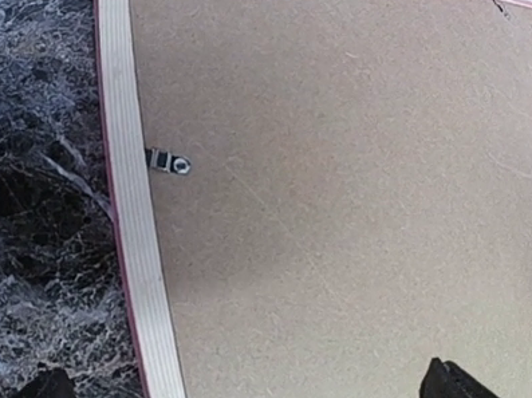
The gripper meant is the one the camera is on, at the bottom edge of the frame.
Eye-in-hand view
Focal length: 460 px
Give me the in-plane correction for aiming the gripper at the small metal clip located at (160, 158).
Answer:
left: 0.037m and up: 0.006m
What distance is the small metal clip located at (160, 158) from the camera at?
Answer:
approximately 0.195m
